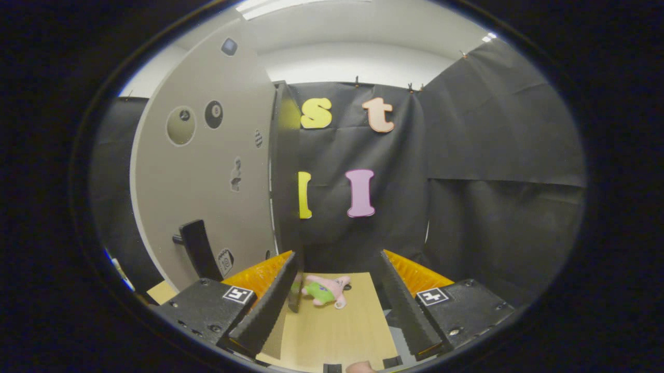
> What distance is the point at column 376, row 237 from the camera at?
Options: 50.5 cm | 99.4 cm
99.4 cm
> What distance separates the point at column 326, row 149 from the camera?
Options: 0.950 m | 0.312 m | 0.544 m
0.950 m
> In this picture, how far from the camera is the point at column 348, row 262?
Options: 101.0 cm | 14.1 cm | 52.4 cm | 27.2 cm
101.0 cm
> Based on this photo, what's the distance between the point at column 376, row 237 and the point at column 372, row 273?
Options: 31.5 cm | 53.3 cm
31.5 cm
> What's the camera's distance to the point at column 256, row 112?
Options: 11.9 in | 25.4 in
11.9 in
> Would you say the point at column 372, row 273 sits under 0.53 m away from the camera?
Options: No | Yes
No
